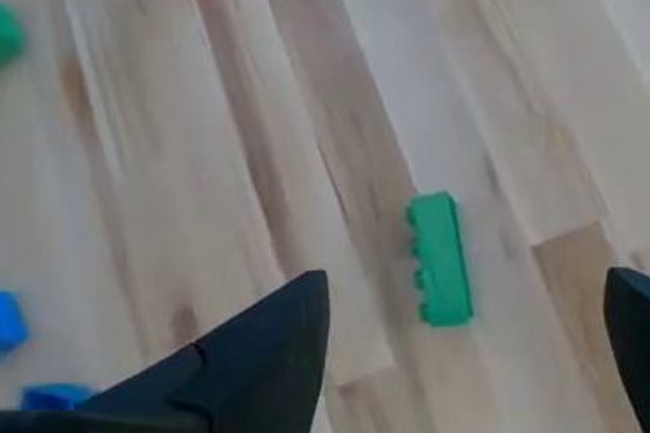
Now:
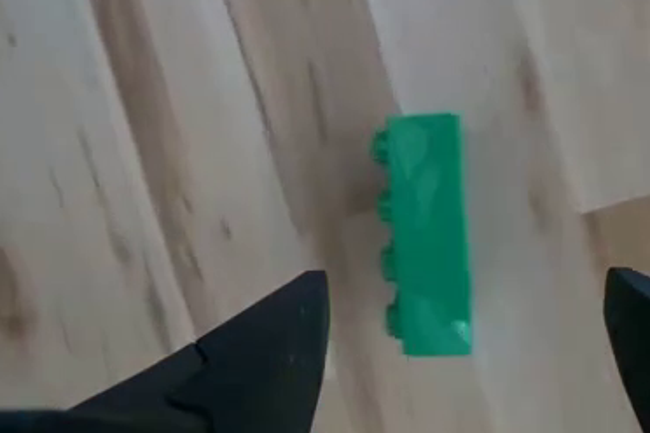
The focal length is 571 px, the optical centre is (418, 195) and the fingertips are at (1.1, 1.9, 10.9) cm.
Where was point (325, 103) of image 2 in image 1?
[378, 200]
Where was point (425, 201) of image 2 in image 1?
[435, 238]
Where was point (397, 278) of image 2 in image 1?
[424, 287]
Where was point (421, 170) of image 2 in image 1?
[432, 222]
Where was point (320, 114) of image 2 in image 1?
[375, 206]
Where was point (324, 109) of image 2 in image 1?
[377, 203]
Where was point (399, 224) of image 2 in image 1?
[422, 256]
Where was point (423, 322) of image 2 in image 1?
[440, 306]
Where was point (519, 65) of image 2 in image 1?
[486, 166]
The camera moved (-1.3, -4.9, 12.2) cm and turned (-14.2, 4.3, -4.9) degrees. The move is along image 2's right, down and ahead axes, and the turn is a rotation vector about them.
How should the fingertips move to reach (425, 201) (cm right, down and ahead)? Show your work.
Match in image 1: (435, 238)
Lens distortion: small
Corrected for the turn = (435, 238) rotated by (14.2, -4.3, 4.9) degrees = (394, 95)
Disparity in y = 95 - 201 = -106 px
Pixels from centre = 95 - 195 = -100 px
Depth = (focal length * move down - pixels from centre * move ahead) / disparity = (571 * (-4.9) - (-100) * 12.2) / (-106) = (-2797.9 - (-1220)) / (-106) = -1577.9 / (-106) = 14.9 cm
Right of the camera = (x - centre x) * depth / focal length = (425 - 418) * 14.9 / 571 = 0.2 cm
Down from the camera = (y - centre y) * depth / focal length = (201 - 195) * 14.9 / 571 = 0.2 cm
From the fingertips = (right, down, depth) - fingertips = (0.2, 0.2, 14.9) - (1.1, 1.9, 10.9) = (-0.9, -1.7, 4.0) cm
Would closing now pinch that exact spot? no
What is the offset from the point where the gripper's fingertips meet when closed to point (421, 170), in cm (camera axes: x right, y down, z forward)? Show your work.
Match in image 1: (432, 222)
Lens distortion: small
Corrected for the turn = (432, 222) rotated by (14.2, -4.3, 4.9) degrees = (393, 78)
Disparity in y = 78 - 170 = -92 px
Pixels from centre = 78 - 195 = -117 px
Depth = (focal length * move down - pixels from centre * move ahead) / disparity = (571 * (-4.9) - (-117) * 12.2) / (-92) = (-2797.9 - (-1427.4)) / (-92) = -1370.5 / (-92) = 14.9 cm
Right of the camera = (x - centre x) * depth / focal length = (421 - 418) * 14.9 / 571 = 0.1 cm
Down from the camera = (y - centre y) * depth / focal length = (170 - 195) * 14.9 / 571 = -0.7 cm
From the fingertips = (right, down, depth) - fingertips = (0.1, -0.7, 14.9) - (1.1, 1.9, 10.9) = (-1.0, -2.6, 4.0) cm
Would closing now pinch that exact spot? no
